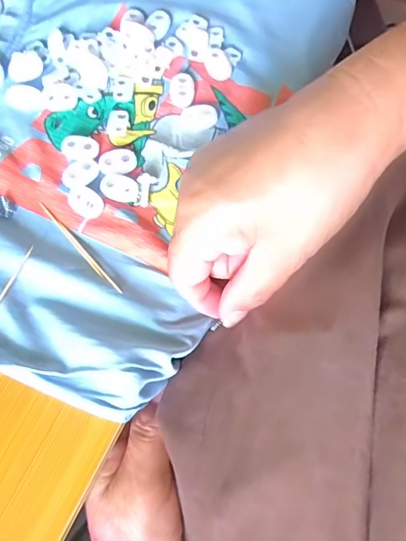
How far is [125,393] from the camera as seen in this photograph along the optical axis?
21.2 centimetres

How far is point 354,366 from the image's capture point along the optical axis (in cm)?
17.0

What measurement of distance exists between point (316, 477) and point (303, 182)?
115mm

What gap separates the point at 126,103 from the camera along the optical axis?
0.29 metres

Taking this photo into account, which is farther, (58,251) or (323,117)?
(58,251)

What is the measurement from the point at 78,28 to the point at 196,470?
0.955 feet

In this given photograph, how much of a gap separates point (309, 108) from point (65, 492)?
20.7 cm

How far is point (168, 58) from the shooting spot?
0.977ft

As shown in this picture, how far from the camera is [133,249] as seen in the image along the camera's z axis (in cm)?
24.8

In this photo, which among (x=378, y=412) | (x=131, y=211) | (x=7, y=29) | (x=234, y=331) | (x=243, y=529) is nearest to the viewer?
(x=378, y=412)

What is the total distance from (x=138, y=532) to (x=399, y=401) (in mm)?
139

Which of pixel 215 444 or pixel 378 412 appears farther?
pixel 215 444

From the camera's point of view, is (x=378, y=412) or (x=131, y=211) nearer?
(x=378, y=412)

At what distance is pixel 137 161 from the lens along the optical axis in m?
0.27

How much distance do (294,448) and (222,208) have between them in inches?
4.02

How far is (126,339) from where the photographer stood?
222 mm

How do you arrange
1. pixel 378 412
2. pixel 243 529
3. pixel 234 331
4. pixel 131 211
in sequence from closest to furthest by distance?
1. pixel 378 412
2. pixel 243 529
3. pixel 234 331
4. pixel 131 211

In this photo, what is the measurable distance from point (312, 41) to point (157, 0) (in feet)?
0.36

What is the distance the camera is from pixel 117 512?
8.08 inches

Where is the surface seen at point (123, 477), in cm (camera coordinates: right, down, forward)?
(-4.0, 10.5, 21.1)

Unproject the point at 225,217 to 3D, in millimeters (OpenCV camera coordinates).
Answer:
(9, -21, 186)

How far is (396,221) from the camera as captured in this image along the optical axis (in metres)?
0.21

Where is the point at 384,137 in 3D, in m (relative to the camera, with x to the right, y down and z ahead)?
(0.069, -0.050, 0.175)
